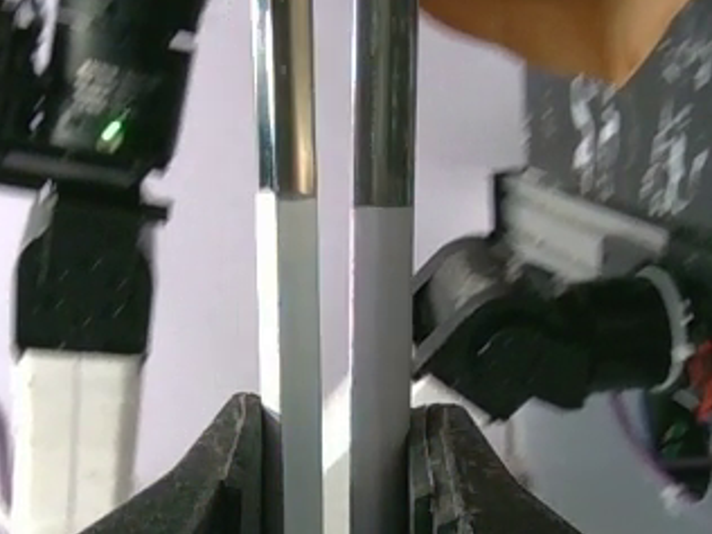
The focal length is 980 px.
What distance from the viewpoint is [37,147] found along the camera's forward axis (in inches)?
15.47

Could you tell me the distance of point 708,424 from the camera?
50.0cm

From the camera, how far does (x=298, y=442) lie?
128mm

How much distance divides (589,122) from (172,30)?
1.046 ft

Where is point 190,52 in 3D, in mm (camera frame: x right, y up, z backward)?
(-67, 87, -406)

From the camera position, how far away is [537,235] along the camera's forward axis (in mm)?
738

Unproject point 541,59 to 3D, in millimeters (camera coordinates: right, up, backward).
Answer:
(84, 93, -442)

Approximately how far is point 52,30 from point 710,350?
33.9 cm

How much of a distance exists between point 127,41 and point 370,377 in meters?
0.297

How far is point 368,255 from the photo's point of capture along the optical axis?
123mm

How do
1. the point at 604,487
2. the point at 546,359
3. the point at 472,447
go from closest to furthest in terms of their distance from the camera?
the point at 472,447
the point at 546,359
the point at 604,487

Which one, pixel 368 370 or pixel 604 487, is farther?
pixel 604 487

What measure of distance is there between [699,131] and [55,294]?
12.45 inches

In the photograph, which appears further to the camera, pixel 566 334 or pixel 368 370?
pixel 566 334

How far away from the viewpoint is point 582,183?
64.3 centimetres

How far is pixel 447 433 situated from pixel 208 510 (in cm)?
3.9

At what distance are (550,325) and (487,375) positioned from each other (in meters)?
0.039

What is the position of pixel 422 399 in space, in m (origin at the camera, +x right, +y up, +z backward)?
(0.033, -0.066, -0.481)

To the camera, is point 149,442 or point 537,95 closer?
point 537,95

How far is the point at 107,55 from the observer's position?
38.5 cm

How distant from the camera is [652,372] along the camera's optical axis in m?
0.499

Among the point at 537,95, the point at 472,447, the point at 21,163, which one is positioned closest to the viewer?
the point at 472,447

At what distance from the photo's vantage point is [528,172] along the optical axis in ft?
2.466
